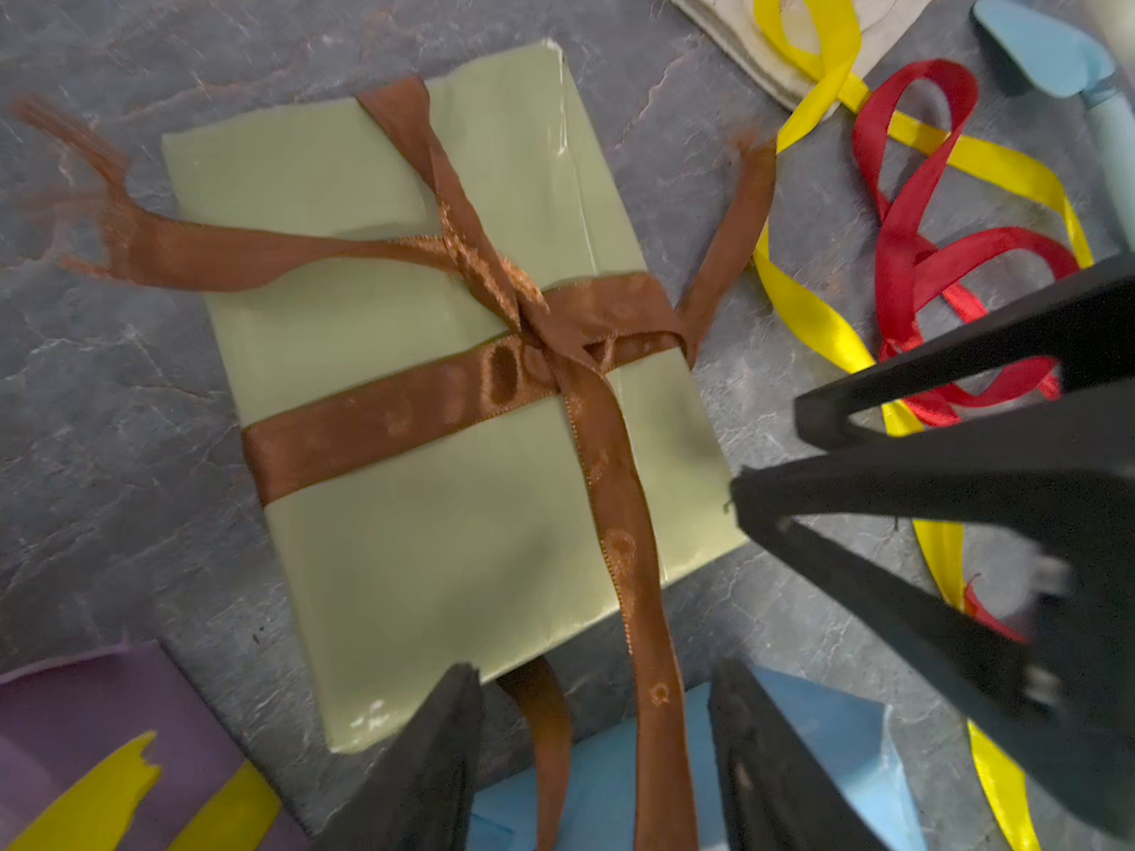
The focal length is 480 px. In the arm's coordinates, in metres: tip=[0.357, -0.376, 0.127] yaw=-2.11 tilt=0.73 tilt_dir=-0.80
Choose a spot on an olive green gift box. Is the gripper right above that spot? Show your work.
Olive green gift box: pixel (444, 443)
Spot straight below the gripper: (555, 648)
Gap right in the picture ≈ -0.033 m
Gap up in the picture ≈ 0.053 m
Picture right, in the arm's axes = (cos(yaw), sin(yaw)) = (cos(-2.11), sin(-2.11)) = (-0.513, -0.858)
Picture up, in the arm's axes = (-sin(yaw), cos(yaw)) = (0.858, -0.513)
Move = gap right × picture right + gap up × picture up = -0.033 × (-0.513, -0.858) + 0.053 × (0.858, -0.513) = (0.062, 0.001) m
Goal = tip + move = (0.357, -0.376) + (0.062, 0.001) = (0.419, -0.375) m
Distance to move = √(0.062² + 0.001²) = 0.062 m
Lined up (within 0.02 m)? 0.062 ≥ 0.02, so no
